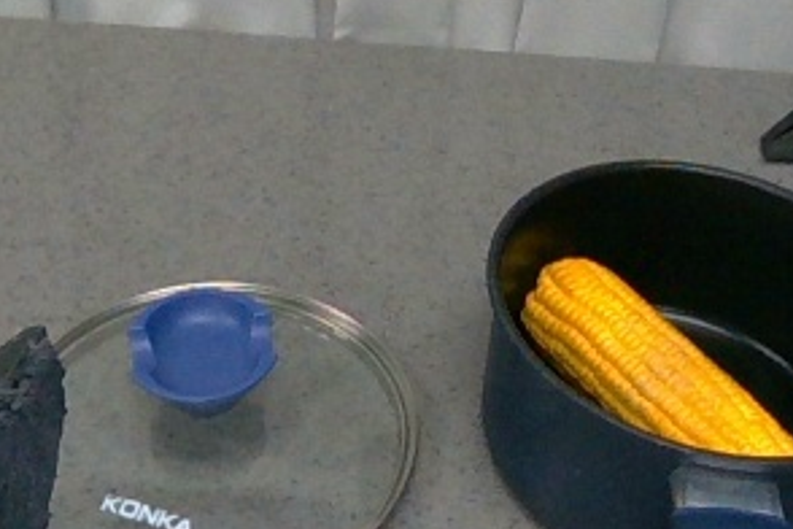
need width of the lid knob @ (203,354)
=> 2.1 in
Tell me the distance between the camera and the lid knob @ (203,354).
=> 16.4 in
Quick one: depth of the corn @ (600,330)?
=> 17.0 in
